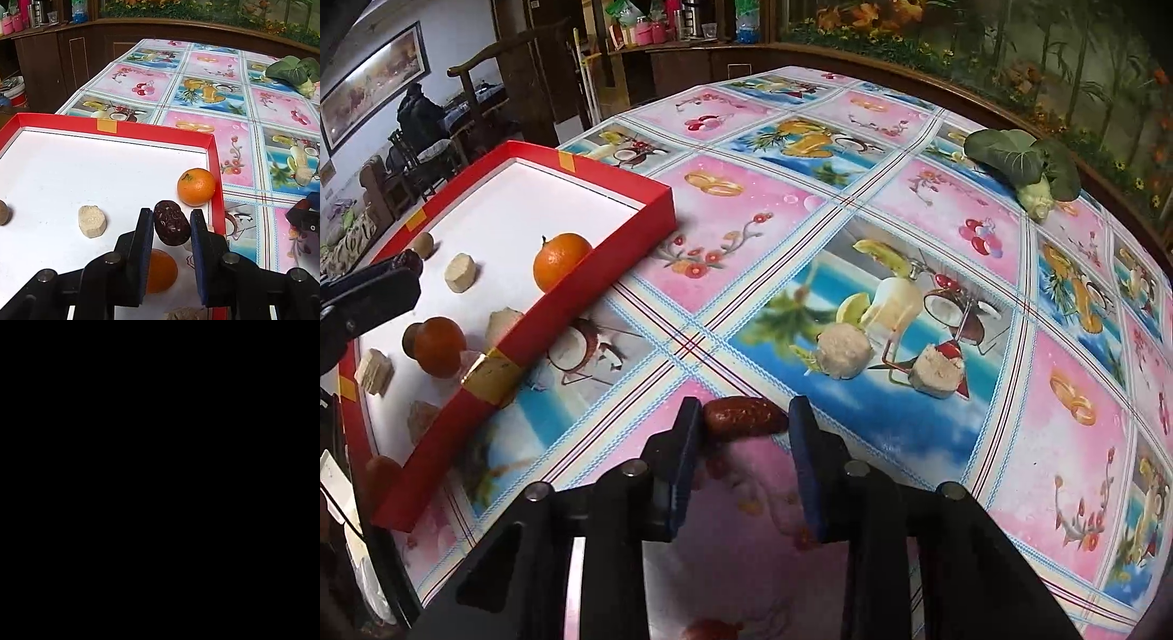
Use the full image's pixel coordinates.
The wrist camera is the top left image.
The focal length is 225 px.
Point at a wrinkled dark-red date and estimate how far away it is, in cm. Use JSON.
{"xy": [172, 228], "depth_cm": 11.5}
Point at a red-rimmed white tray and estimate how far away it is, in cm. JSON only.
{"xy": [116, 127], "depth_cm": 25.4}
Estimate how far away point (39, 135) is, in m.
0.26
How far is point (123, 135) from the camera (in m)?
0.26
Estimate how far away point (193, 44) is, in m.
0.58
